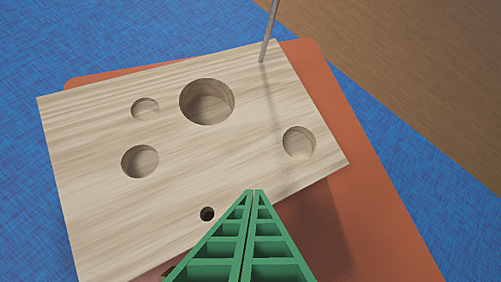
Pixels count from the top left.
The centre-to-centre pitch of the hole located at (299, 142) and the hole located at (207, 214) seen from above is 8.6 cm.
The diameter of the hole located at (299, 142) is 2.9 cm.
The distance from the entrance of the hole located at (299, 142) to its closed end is 1.1 cm.
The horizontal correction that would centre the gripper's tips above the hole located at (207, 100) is 8.7 cm.
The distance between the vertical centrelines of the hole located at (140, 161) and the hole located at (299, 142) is 11.5 cm.
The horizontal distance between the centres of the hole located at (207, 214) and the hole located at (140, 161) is 5.8 cm.
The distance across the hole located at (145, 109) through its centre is 1.9 cm.
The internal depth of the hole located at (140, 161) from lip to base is 1.3 cm.
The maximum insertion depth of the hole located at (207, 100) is 3.0 cm.
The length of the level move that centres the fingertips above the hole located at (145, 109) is 10.2 cm.
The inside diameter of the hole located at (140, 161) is 2.3 cm.
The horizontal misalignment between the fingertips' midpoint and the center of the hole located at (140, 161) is 7.8 cm.
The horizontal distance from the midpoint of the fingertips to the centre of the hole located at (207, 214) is 2.5 cm.
